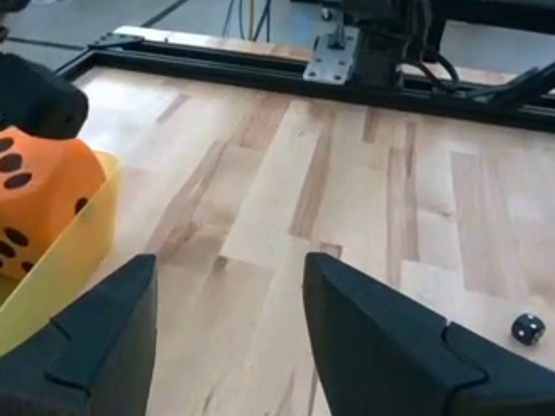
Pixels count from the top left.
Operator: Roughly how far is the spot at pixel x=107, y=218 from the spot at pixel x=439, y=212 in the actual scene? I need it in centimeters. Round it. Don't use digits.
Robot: twenty-eight centimetres
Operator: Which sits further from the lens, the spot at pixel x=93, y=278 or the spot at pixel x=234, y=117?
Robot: the spot at pixel x=234, y=117
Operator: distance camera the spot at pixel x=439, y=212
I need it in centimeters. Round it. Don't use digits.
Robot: fifty centimetres
